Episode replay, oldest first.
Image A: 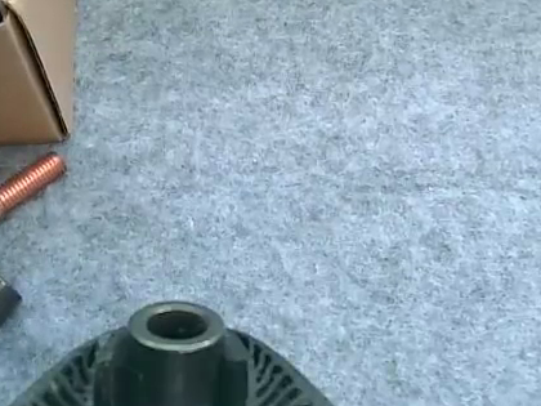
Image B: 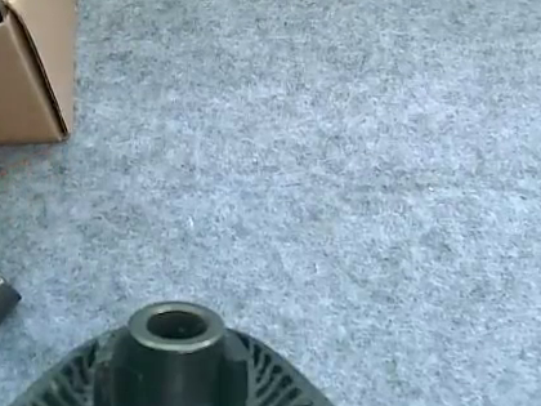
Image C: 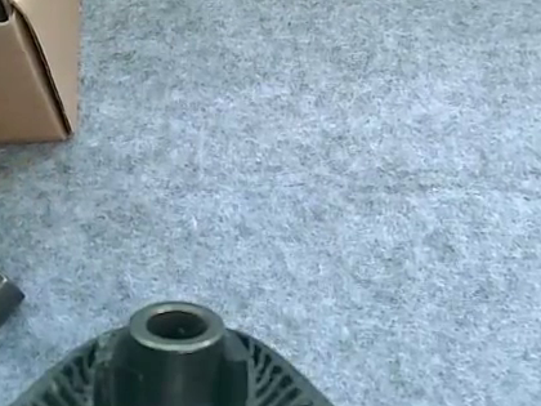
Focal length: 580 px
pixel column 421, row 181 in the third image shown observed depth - 0.21 metres
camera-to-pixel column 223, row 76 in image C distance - 0.23 metres
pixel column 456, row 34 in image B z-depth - 0.24 metres
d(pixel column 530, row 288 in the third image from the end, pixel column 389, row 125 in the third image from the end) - 0.07 metres
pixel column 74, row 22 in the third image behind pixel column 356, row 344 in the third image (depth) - 0.04 metres
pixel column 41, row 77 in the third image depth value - 0.18 metres
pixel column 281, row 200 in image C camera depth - 0.21 metres
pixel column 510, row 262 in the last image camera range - 0.20 metres
